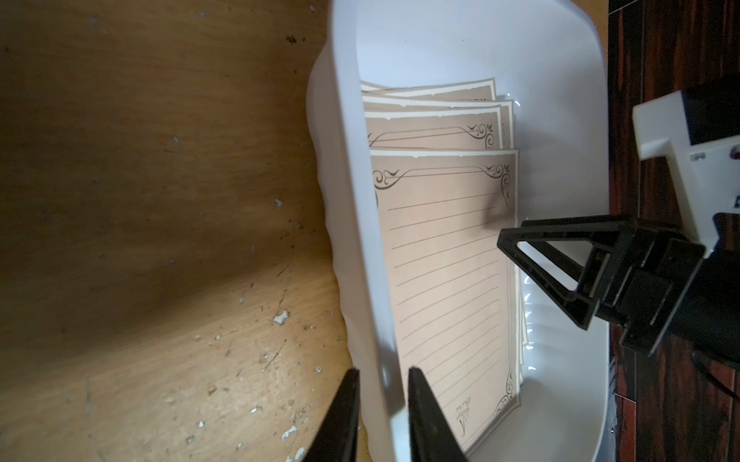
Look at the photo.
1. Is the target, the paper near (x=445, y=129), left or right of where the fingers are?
right
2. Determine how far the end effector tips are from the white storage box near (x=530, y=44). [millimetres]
206 millimeters
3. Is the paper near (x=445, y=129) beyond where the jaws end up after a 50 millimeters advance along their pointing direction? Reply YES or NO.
YES
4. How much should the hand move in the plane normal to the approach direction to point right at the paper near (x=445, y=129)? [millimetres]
right 47 millimeters / up 67 millimeters
